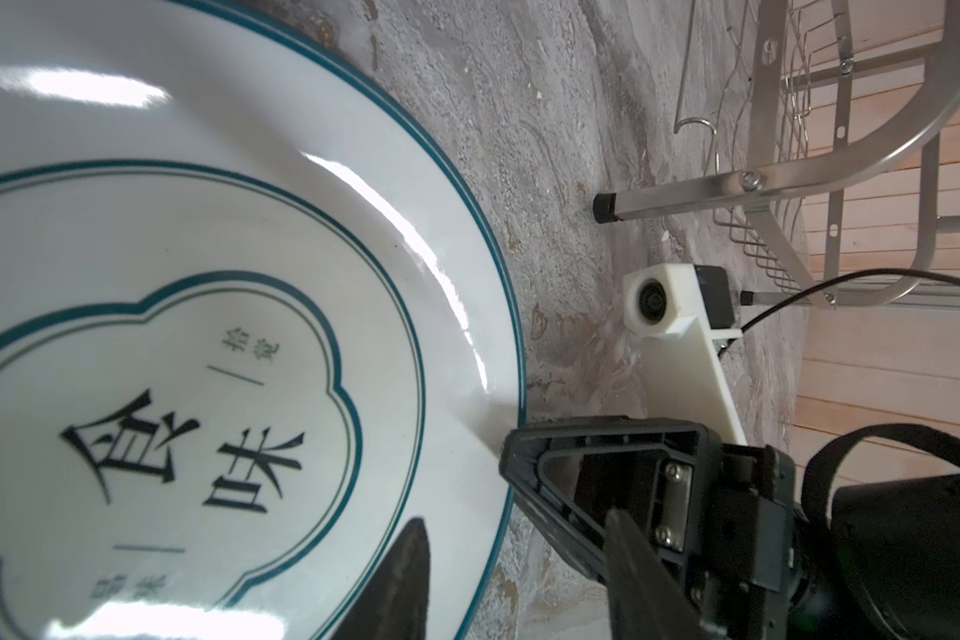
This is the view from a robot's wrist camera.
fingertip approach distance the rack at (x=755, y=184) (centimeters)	12.3
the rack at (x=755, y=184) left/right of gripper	right
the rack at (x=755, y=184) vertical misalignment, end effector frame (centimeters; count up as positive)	4.1
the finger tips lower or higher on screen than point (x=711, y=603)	higher
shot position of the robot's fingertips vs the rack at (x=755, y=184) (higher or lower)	lower
